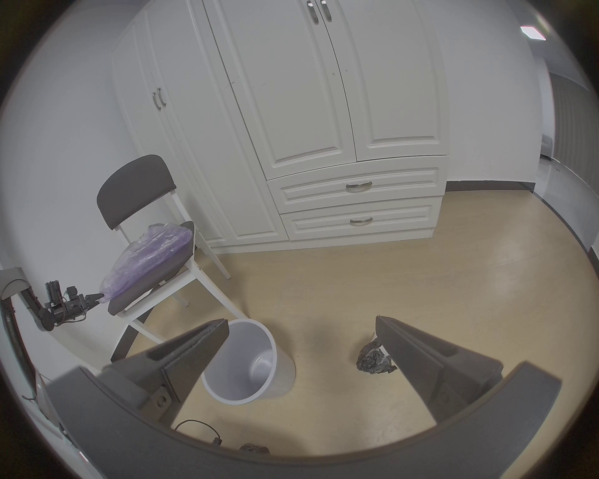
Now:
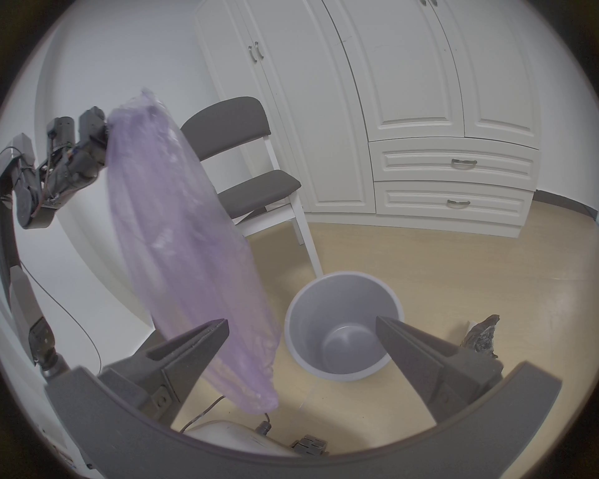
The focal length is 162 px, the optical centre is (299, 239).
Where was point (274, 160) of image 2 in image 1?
[184, 212]
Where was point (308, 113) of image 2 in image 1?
[209, 158]
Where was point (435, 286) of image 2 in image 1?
[343, 304]
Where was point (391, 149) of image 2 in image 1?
[287, 184]
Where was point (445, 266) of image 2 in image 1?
[353, 282]
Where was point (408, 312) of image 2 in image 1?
[318, 332]
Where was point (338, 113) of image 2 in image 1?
[235, 157]
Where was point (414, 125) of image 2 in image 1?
[305, 160]
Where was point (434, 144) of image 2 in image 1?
[327, 174]
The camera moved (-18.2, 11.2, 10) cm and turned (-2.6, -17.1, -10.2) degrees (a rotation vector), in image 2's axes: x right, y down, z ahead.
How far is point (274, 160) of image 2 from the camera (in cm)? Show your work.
Same point in image 1: (184, 212)
Lens distortion: too large to triangulate
Depth by eye ≈ 66.1 cm
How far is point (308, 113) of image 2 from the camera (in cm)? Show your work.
Same point in image 1: (209, 158)
Lens distortion: too large to triangulate
Depth by eye ≈ 63.2 cm
